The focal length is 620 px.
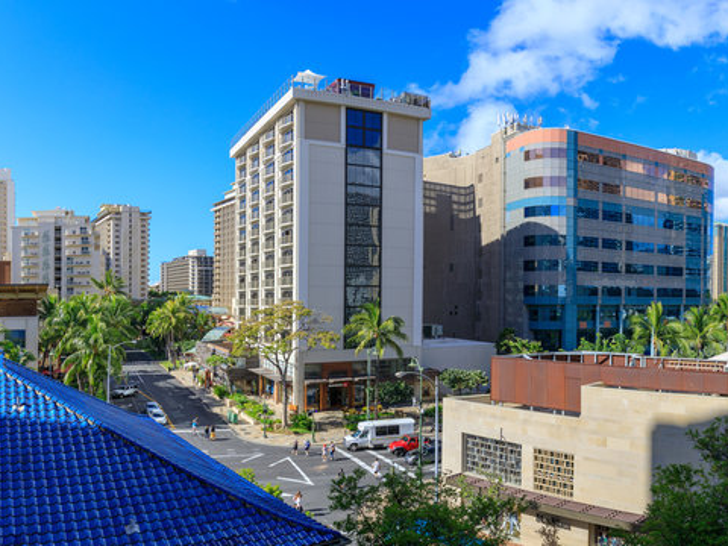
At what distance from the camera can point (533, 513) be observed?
2745cm

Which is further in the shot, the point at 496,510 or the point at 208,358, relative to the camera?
the point at 208,358

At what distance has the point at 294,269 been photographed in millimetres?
66094

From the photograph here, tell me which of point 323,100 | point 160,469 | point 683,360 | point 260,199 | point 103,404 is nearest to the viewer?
point 160,469

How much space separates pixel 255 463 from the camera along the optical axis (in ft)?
152

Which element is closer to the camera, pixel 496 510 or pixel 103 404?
pixel 496 510

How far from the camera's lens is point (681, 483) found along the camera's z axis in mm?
14938

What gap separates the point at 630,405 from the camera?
82.6 ft

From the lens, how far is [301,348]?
64.8m

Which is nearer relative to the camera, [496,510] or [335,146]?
[496,510]

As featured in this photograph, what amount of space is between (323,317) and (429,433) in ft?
56.9

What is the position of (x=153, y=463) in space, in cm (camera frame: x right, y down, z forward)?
(-425, 390, 1341)

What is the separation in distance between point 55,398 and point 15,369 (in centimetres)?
212

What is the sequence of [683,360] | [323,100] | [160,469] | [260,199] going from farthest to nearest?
1. [260,199]
2. [323,100]
3. [683,360]
4. [160,469]

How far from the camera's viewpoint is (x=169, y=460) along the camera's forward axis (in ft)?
44.5

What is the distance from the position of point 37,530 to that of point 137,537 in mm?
1600

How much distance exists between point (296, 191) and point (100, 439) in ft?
176

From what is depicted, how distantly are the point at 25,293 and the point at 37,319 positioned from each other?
4988mm

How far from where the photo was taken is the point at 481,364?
75.5 metres

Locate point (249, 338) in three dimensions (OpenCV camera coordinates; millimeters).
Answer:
(-11012, 6435, 62860)

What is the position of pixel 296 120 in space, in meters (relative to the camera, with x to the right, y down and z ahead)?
(-6.85, -15.89, 66.26)

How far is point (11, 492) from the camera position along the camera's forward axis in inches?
475

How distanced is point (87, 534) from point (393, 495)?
7081 millimetres
